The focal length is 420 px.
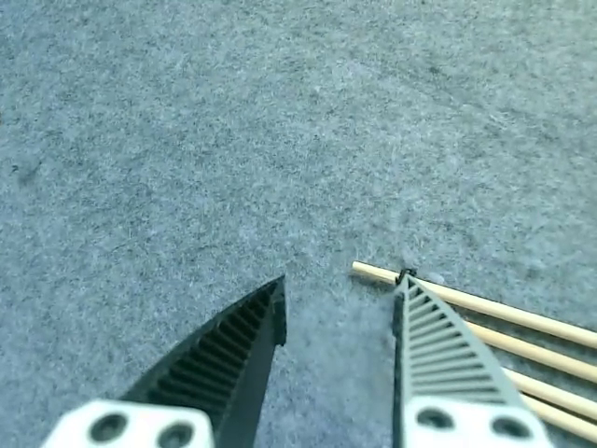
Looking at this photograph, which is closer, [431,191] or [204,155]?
[431,191]

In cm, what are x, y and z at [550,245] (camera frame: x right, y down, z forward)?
(10.6, 0.9, 17.8)

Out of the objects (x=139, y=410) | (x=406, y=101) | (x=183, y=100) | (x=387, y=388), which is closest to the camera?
(x=139, y=410)

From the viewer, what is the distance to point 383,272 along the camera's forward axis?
0.182 meters

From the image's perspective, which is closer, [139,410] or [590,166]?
[139,410]

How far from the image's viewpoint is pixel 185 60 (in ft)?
0.825

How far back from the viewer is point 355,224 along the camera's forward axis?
0.196m

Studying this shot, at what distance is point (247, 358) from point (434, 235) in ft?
0.383

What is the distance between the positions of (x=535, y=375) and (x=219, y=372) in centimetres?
13.0

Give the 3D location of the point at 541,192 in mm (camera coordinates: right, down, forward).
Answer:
(107, -13, 186)

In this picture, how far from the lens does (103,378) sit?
189 mm

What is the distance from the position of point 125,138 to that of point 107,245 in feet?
0.209

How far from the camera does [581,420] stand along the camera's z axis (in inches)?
5.97

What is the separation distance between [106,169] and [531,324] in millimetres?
218

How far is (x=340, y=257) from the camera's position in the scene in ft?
0.628

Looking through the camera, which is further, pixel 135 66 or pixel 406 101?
pixel 135 66

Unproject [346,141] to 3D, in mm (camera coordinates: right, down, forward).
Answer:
(25, -41, 213)

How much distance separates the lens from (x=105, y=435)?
0.073 metres

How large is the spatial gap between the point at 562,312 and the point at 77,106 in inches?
10.69

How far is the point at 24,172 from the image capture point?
0.790 ft

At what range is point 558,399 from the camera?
155 millimetres

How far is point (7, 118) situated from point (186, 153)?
12.5 centimetres

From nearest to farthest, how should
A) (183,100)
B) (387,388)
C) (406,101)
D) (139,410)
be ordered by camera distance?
(139,410) → (387,388) → (406,101) → (183,100)
